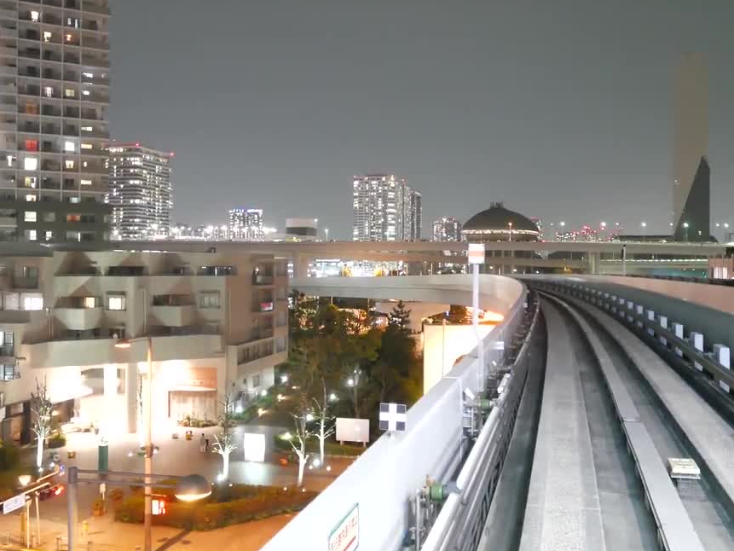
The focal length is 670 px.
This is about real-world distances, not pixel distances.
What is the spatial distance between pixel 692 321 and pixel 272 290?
38.7 meters

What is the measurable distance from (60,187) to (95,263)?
34.4 metres

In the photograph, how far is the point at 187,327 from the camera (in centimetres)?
4609

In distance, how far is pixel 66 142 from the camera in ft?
245

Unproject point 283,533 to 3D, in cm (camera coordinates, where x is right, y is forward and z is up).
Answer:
(-35, 284, -108)

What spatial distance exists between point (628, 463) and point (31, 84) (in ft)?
256

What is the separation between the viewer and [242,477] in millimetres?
33730

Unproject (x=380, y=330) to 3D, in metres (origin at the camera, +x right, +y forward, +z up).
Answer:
(1.34, 64.65, -5.29)

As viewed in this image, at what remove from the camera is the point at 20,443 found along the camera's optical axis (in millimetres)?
41428

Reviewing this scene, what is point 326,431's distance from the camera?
41615 millimetres

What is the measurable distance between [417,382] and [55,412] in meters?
26.9

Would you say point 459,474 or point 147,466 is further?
point 147,466

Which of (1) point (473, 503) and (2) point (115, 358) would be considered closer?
(1) point (473, 503)

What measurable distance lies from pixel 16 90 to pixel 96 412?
142ft

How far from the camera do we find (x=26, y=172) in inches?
2876

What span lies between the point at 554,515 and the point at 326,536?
3.96m

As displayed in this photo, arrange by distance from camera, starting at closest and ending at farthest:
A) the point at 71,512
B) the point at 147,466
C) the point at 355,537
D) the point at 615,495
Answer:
the point at 355,537
the point at 615,495
the point at 71,512
the point at 147,466

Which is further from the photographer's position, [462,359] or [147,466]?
[147,466]

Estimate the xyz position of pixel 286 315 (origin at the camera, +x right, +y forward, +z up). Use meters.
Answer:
(-6.73, 56.13, -3.30)

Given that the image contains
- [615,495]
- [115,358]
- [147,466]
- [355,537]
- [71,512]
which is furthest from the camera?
[115,358]

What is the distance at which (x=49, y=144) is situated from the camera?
2914 inches

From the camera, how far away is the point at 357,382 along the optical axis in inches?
1795

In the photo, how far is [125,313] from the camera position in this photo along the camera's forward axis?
44.5 meters
